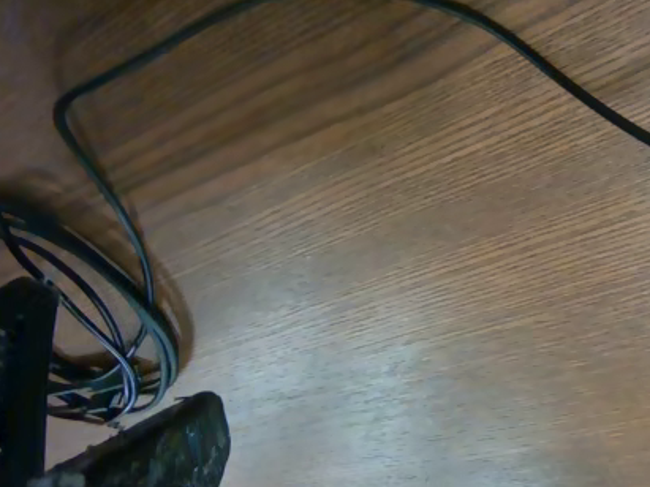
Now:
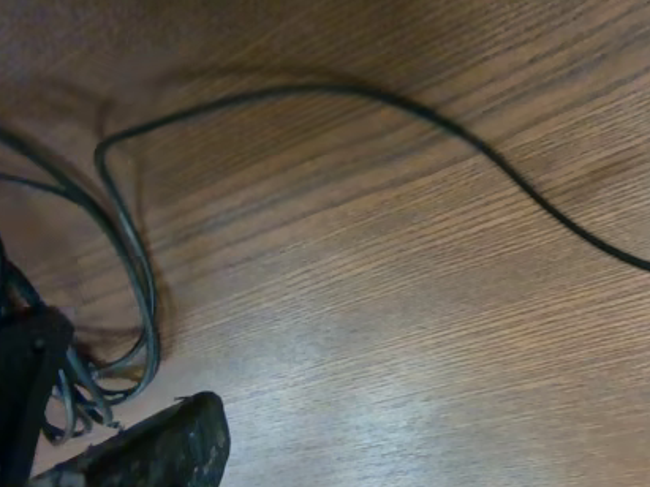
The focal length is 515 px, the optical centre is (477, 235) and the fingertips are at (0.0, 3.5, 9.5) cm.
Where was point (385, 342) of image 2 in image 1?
[360, 284]
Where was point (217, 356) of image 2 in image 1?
[190, 307]
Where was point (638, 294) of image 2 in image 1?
[622, 223]
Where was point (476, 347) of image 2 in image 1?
[456, 285]
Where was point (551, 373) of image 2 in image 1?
[534, 310]
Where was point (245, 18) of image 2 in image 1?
out of view
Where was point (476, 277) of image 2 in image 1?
[452, 211]
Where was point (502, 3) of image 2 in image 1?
out of view
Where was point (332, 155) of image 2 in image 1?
[292, 82]
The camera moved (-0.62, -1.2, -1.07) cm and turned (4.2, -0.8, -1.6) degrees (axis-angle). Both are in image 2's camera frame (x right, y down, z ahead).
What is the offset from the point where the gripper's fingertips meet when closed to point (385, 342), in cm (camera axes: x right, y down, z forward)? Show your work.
Match in image 1: (360, 284)
Lens distortion: small
With the camera's turn undone = (360, 284) rotated by (-4.2, 0.8, 1.6) degrees = (365, 319)
Disparity in y = 319 − 342 = -23 px
Pixels from centre = 319 − 235 = 84 px
Depth = (focal length × move down − pixels from centre × move ahead) / disparity = (515 × (-1.2) − 84 × (-1.07)) / (-23) = (-618 − (-89.88)) / (-23) = -528.12 / (-23) = 23.0 cm
Right of the camera = (x − centre x) × depth / focal length = (385 − 477) × 23.0 / 515 = -4.1 cm
Down from the camera = (y − centre y) × depth / focal length = (342 − 235) × 23.0 / 515 = 4.8 cm
From the fingertips = (right, down, depth) − fingertips = (-4.1, 4.8, 23.0) − (0.0, 3.5, 9.5) = (-4.1, 1.3, 13.5) cm
Between the fingers? no
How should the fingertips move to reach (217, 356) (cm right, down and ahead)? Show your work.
Match in image 1: (190, 307)
Lens distortion: small
With the camera's turn undone = (190, 307) rotated by (-4.2, 0.8, 1.6) degrees = (193, 337)
Disparity in x = 193 − 217 = -24 px
Pixels from centre = 193 − 477 = -284 px
Depth = (focal length × move right − pixels from centre × move ahead) / disparity = (515 × (-0.62) − (-284) × (-1.07)) / (-24) = (-319.3 − 303.88) / (-24) = -623.18 / (-24) = 26.0 cm
Right of the camera ≈ -13.3 cm
Down from the camera ≈ 6.2 cm
From the fingertips = (right, down, depth) − fingertips = (-13.3, 6.2, 26.0) − (0.0, 3.5, 9.5) = (-13.3, 2.7, 16.5) cm
Between the fingers? no
